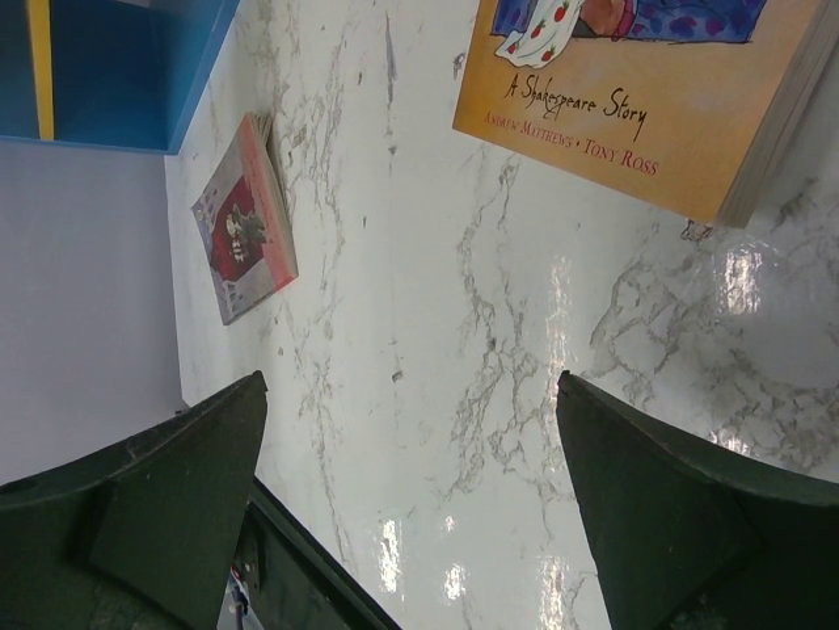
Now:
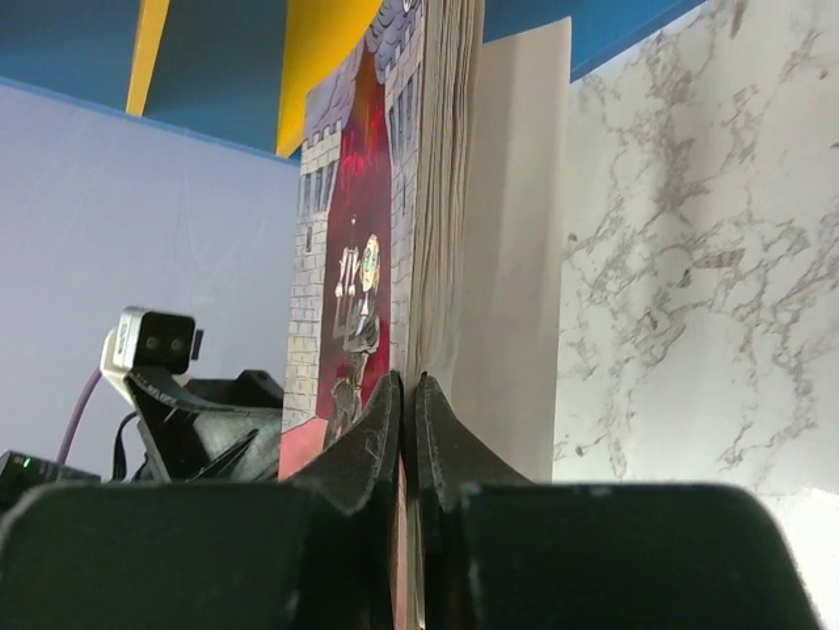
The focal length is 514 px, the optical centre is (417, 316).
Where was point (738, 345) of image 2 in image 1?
[314, 199]
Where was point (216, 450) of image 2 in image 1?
out of view
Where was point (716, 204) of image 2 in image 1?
[292, 94]
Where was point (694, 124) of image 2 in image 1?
[277, 35]
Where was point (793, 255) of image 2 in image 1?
[321, 118]
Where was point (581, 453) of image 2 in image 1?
[276, 322]
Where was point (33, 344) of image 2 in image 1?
out of view
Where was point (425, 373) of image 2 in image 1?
moved
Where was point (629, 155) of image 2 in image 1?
[259, 72]
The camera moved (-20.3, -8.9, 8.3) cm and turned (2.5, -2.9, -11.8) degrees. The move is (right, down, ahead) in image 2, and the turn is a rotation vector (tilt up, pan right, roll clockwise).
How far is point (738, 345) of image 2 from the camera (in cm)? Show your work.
Same point in image 1: (314, 199)
Lens distortion: small
Corrected for the turn = (314, 199) rotated by (-2.5, 2.9, 11.8) degrees = (365, 207)
Shift in x = 365 - 738 = -373 px
Pixels from centre = 365 - 417 = -52 px
Depth = (focal length × move right - pixels from centre × move ahead) / shift = (514 × (-20.3) - (-52) × 8.3) / (-373) = (-10434.2 - (-431.6)) / (-373) = -10002.6 / (-373) = 26.8 cm
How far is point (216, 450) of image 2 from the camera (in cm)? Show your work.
Same point in image 1: out of view, so can't triangulate
Estimated depth ≈ 26.0 cm
